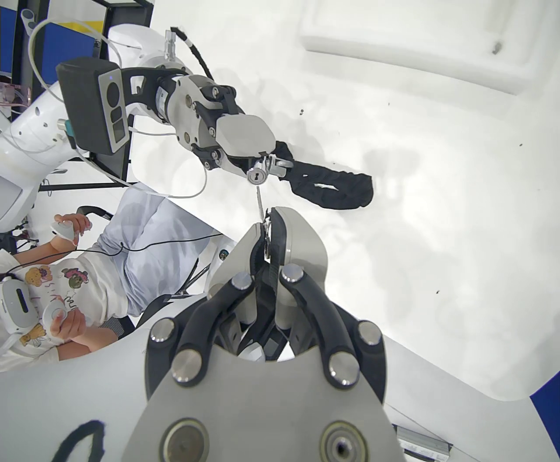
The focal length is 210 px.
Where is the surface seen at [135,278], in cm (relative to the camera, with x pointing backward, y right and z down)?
(-76.3, -50.6, 20.9)

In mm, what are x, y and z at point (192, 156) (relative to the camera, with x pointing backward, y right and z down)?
(-494, -189, -154)

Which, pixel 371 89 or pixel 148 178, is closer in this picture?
pixel 371 89

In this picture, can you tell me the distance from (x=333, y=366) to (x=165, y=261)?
2.654 ft

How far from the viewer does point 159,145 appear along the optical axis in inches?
21.13

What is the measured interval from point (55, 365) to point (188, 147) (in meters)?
0.36

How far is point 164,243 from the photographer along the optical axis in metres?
0.74

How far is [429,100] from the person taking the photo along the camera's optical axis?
274mm

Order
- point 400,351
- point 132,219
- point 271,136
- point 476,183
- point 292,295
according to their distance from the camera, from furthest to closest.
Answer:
point 400,351 > point 132,219 > point 476,183 > point 271,136 > point 292,295

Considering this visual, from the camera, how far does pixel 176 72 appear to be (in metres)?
0.23

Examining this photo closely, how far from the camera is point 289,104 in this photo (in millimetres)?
367

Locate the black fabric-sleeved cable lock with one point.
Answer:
(331, 188)

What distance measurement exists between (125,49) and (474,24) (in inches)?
16.76

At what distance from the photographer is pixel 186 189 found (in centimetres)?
52.1

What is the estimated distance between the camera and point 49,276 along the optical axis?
654 mm

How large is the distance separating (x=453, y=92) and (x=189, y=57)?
0.50 m

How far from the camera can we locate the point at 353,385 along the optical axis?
53mm

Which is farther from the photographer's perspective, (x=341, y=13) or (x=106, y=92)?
(x=341, y=13)
